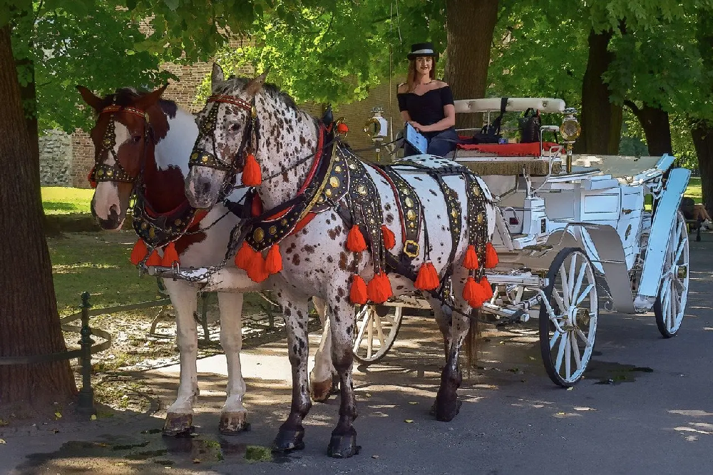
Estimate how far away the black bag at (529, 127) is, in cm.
853.9
